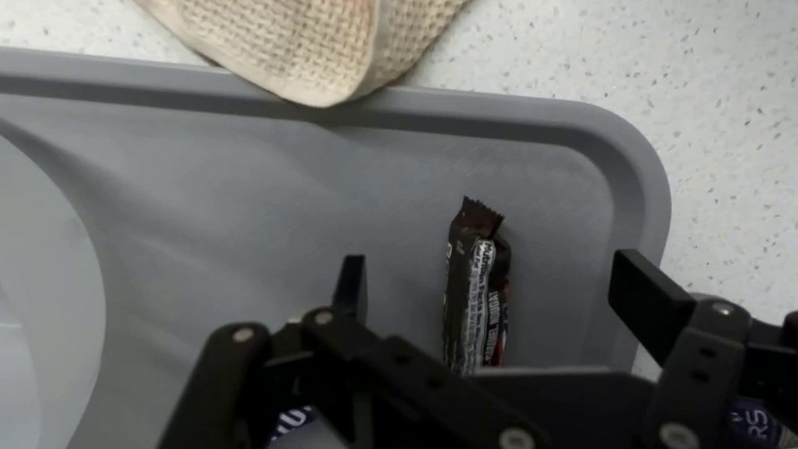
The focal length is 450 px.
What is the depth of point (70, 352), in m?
0.22
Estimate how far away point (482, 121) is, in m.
0.20
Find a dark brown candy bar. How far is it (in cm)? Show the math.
Location: (477, 294)
Edges: (445, 284), (507, 288)
Size in the image = sqrt((507 - 445)^2 + (288 - 284)^2) = 62 px
Actual size ≈ 2.9 cm
Distance from the camera = focal length * actual size / size in the image = 450 * 2.9 / 62 = 21.0 cm
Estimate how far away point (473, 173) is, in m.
0.22
